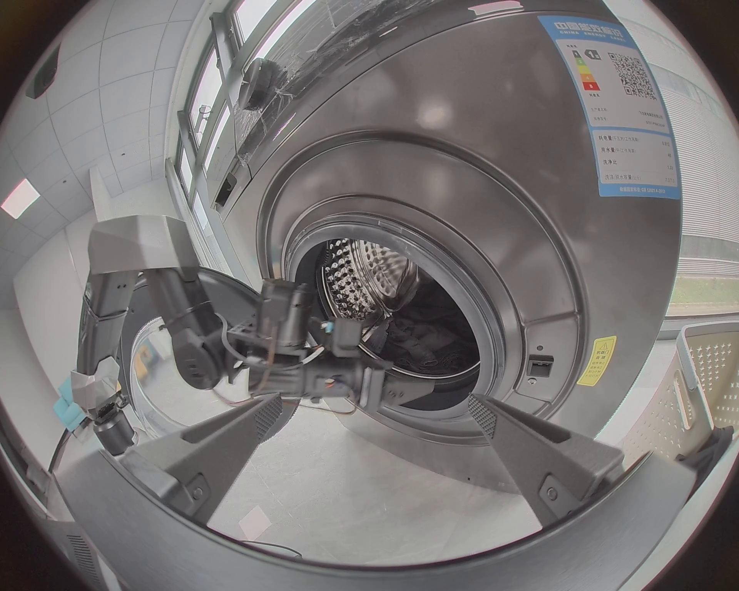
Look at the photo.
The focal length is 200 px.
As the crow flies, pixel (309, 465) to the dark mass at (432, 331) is 58.9 centimetres.
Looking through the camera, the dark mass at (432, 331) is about 46.5 centimetres away.
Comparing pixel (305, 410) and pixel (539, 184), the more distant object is pixel (305, 410).
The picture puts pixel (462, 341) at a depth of 42.6 centimetres.
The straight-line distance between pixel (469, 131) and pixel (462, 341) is 42.2 centimetres.
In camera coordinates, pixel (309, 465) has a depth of 52.0 centimetres.
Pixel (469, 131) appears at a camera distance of 8.7 centimetres.
